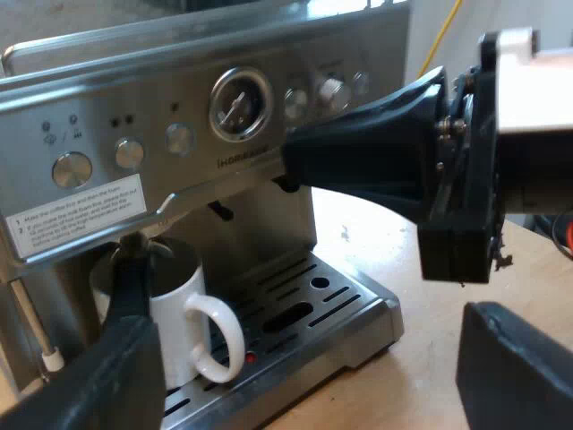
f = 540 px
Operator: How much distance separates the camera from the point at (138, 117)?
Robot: 281 millimetres.
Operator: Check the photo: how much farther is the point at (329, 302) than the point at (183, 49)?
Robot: 226 millimetres.
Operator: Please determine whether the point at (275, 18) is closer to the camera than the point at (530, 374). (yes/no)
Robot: No.
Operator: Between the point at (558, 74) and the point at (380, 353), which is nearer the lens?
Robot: The point at (558, 74).
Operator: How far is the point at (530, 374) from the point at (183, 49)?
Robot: 248 millimetres.
